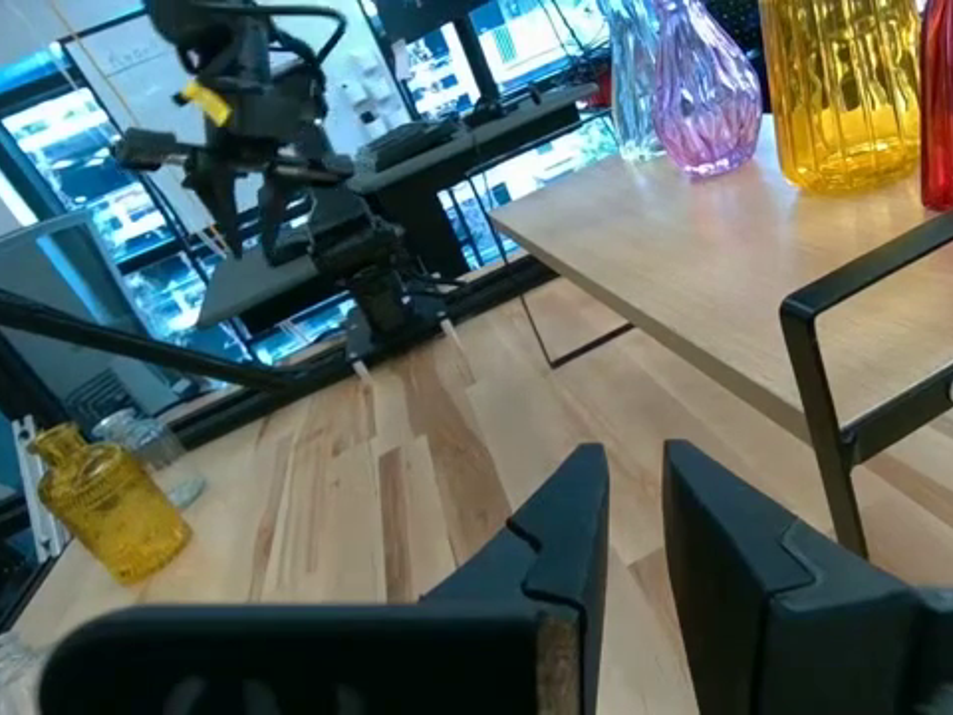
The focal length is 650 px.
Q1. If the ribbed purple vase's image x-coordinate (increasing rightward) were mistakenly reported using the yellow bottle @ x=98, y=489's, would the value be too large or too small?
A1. too small

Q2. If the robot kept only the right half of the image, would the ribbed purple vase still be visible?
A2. yes

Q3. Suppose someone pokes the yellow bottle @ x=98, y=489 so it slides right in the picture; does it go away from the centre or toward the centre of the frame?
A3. toward the centre

